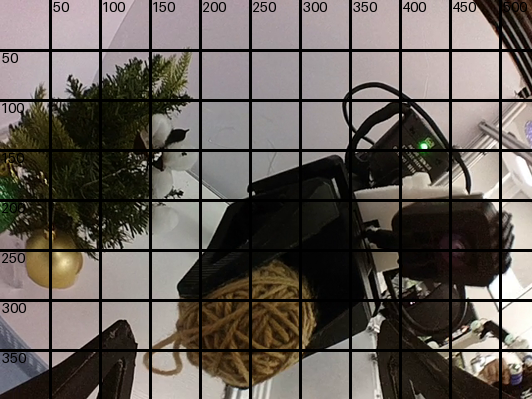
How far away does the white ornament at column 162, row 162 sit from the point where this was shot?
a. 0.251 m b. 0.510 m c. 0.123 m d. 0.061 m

a. 0.251 m

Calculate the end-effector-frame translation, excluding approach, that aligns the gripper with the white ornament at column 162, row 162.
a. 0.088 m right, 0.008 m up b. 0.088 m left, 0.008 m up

b. 0.088 m left, 0.008 m up

